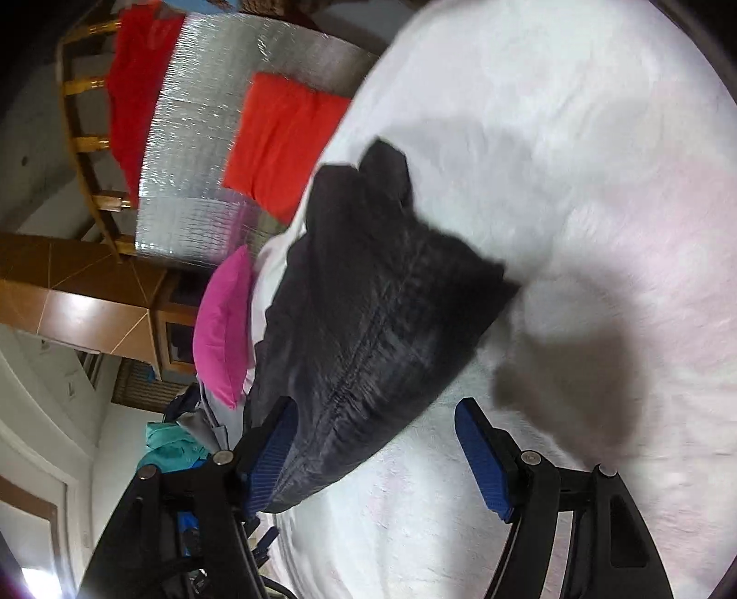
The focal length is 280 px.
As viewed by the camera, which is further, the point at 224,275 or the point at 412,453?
the point at 224,275

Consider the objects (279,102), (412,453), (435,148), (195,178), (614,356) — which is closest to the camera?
(614,356)

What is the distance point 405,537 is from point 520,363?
0.454 feet

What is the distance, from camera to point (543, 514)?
0.043 meters

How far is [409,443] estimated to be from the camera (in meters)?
0.159

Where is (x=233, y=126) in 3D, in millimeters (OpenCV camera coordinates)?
(-424, -559, 707)

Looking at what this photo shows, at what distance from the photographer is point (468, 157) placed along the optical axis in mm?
164

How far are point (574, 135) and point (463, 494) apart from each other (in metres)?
0.189

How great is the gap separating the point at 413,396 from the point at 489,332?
0.169 feet

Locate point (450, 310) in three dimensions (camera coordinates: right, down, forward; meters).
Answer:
(0.038, 0.005, 0.128)

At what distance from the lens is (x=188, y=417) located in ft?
2.672

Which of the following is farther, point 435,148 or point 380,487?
point 435,148

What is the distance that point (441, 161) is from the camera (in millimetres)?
189

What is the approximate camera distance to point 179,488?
0.187ft

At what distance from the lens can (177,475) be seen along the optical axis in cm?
6.2

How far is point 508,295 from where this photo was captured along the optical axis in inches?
4.73

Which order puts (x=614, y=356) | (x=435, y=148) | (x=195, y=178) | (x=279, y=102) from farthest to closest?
(x=195, y=178), (x=279, y=102), (x=435, y=148), (x=614, y=356)

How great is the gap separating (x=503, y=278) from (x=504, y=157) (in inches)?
2.96

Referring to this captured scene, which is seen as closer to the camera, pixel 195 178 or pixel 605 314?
pixel 605 314

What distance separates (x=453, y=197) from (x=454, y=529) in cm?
20.0

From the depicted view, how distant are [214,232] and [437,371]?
1.060 meters

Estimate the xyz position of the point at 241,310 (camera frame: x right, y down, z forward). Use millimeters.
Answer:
(-308, 23, 641)

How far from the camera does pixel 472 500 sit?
0.108m
